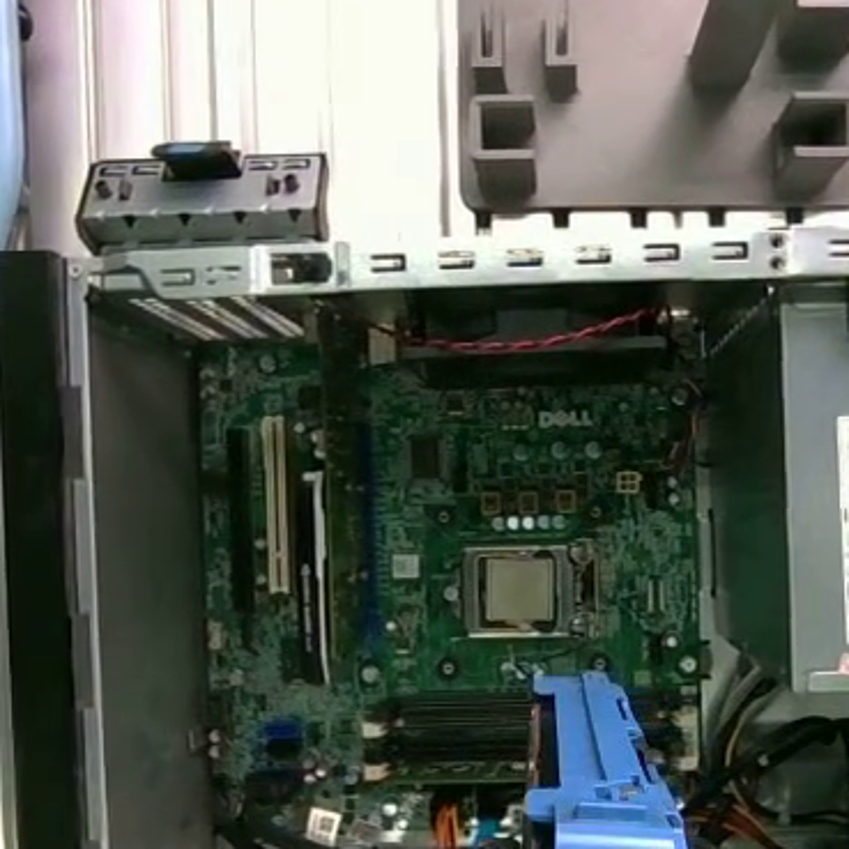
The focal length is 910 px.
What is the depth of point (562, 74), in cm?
43.8
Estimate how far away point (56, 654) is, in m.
0.29
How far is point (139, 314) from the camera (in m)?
0.36
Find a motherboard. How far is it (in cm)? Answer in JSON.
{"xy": [424, 544], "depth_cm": 44.6}
